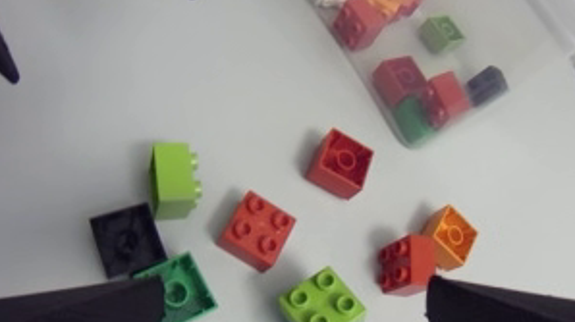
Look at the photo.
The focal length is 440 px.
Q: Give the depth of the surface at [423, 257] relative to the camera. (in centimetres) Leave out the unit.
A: 24.9
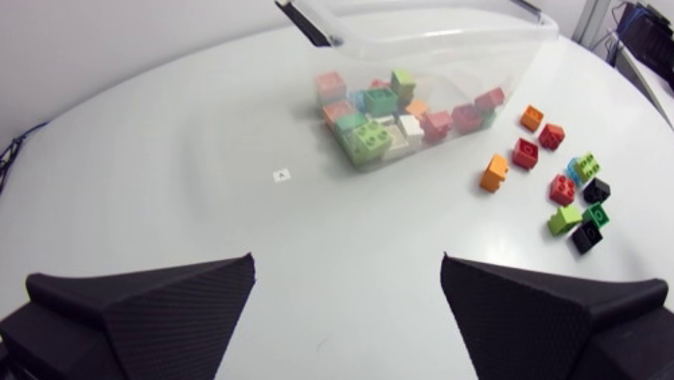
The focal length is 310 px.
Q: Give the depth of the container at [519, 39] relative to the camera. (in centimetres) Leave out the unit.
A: 23.2
